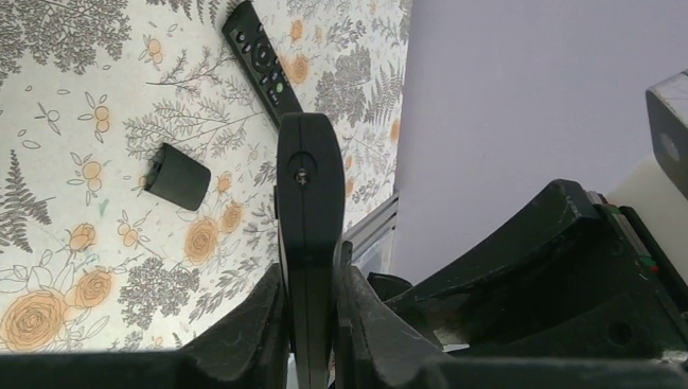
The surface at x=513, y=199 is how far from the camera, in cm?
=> 77.9 cm
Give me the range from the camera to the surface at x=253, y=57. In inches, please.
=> 15.4 in
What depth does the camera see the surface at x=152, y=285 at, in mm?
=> 350 mm
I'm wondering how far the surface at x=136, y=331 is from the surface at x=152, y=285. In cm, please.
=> 3.7 cm
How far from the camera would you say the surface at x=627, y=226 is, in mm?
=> 166 mm
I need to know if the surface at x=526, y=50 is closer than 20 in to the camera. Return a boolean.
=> false
